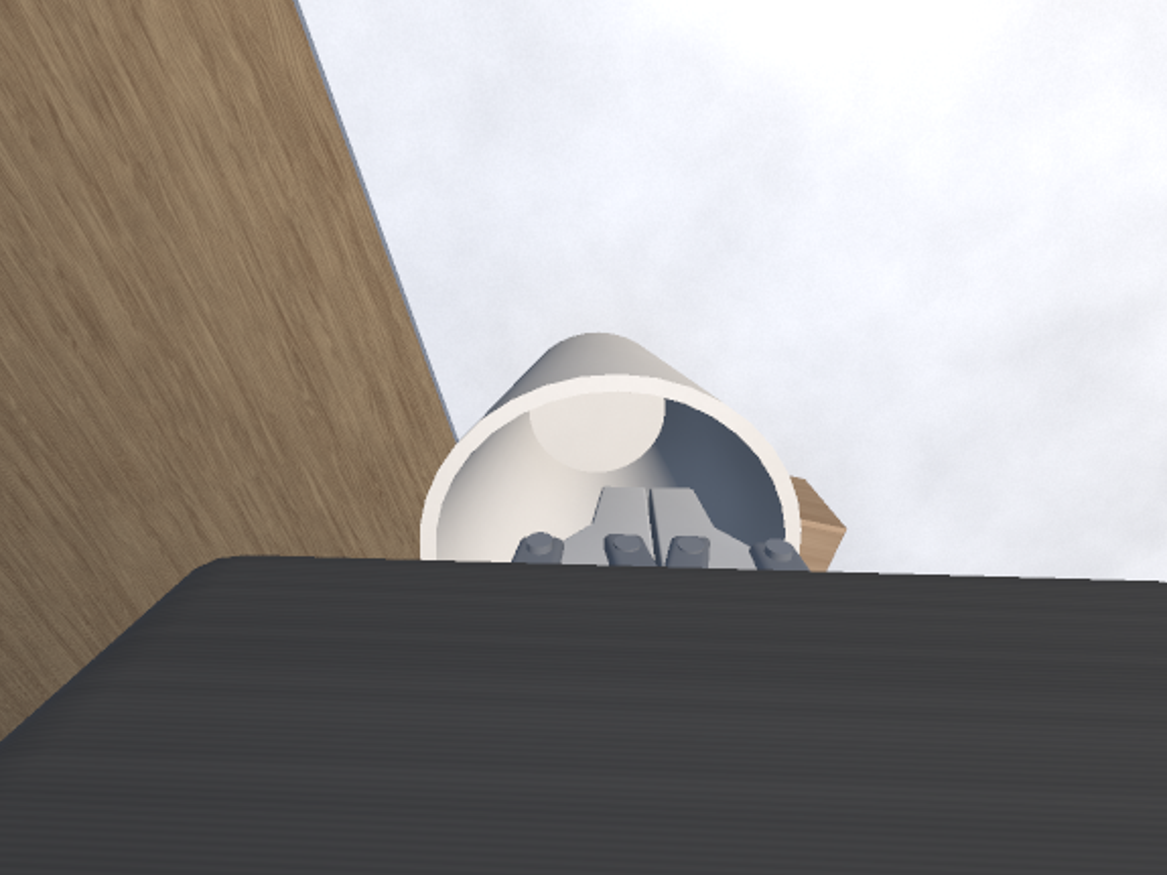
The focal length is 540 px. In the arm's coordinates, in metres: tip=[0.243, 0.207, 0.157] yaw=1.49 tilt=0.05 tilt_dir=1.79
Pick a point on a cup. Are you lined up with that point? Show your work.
Cup: pixel (599, 451)
Spot straight below the gripper: (623, 408)
Offset right in the picture ≈ -0.008 m
Offset up in the picture ≈ -0.016 m
Picture right, in the arm's axes = (cos(yaw), sin(yaw)) = (cos(1.49), sin(1.49)) = (0.081, 0.997)
Picture up, in the arm's axes = (-sin(yaw), cos(yaw)) = (-0.997, 0.081)
Move = offset right * picture right + offset up * picture up = -0.008 * (0.081, 0.997) + (-0.016) * (-0.997, 0.081) = (0.015, -0.009) m
Target = tip + move = (0.243, 0.207) + (0.015, -0.009) = (0.258, 0.198) m
Distance to move = sqrt(0.015^2 + (-0.009)^2) = 0.017 m
Lined up (within 0.02 m)? 0.017 < 0.02, so yes
